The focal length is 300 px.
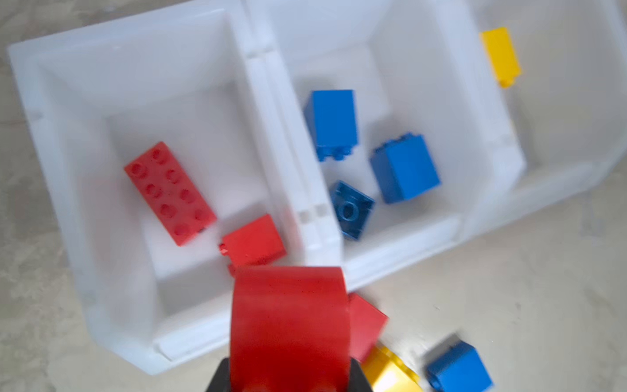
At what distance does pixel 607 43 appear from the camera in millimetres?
221

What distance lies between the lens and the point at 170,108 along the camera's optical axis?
0.732ft

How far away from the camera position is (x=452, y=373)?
0.768 ft

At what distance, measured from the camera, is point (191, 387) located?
20.8cm

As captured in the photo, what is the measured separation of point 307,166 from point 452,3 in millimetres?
133

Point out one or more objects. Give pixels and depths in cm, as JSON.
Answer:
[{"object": "long red brick", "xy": [168, 193], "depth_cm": 19.8}, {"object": "smaller red brick", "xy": [253, 242], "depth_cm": 20.9}]

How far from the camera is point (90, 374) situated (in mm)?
196

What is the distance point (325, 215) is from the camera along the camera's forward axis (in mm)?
161

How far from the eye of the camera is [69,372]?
193mm

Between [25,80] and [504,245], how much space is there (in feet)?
1.15

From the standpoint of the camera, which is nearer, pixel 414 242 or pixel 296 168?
pixel 296 168

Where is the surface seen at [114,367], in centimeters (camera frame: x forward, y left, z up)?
(19.9, 14.2, -11.5)

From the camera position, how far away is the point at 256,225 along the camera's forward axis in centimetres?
21.1

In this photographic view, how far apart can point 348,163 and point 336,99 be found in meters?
0.05

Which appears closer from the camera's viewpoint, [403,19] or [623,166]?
[403,19]

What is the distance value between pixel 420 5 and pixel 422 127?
0.243 ft

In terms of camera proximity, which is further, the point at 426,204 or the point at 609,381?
the point at 609,381

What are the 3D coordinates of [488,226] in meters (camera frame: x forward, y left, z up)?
(0.231, -0.129, -0.021)
